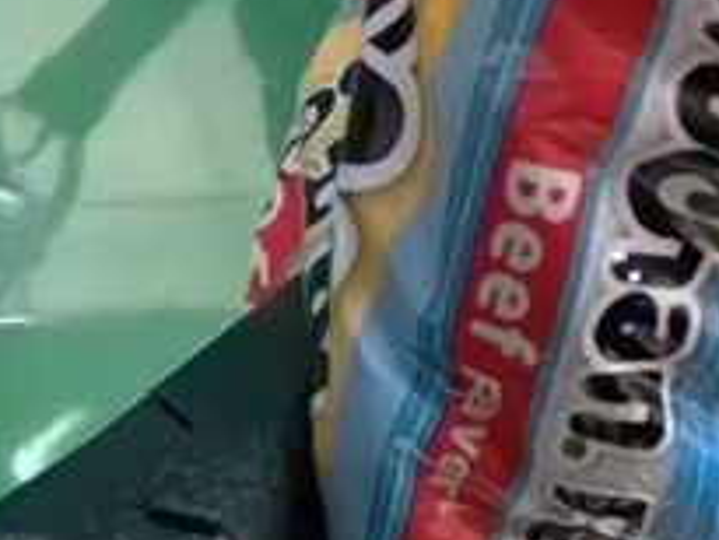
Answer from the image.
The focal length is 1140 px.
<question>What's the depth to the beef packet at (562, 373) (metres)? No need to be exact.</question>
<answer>0.07 m.</answer>
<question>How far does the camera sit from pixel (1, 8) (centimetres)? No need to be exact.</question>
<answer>22 cm.</answer>
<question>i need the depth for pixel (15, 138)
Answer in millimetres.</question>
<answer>235 mm.</answer>
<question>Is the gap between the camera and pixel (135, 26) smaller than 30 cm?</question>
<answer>Yes.</answer>
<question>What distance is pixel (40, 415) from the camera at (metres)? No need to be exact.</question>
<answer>0.26 m.</answer>
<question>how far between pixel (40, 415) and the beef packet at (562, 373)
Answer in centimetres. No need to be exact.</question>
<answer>21 cm.</answer>
